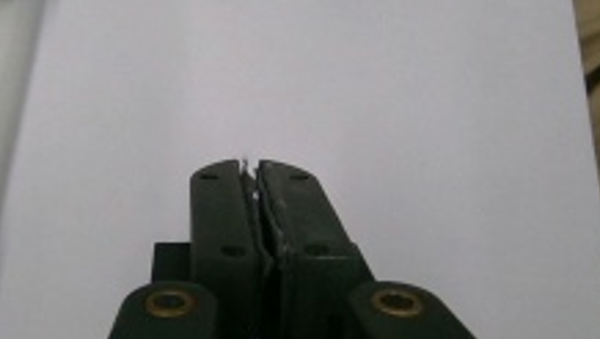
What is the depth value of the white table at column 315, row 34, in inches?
7.6 in.
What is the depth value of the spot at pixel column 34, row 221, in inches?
6.4 in.
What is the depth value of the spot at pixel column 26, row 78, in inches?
7.1 in.
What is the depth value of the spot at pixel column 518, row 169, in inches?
7.1 in.
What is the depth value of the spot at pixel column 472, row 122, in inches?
7.3 in.
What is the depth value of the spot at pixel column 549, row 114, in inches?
7.4 in.
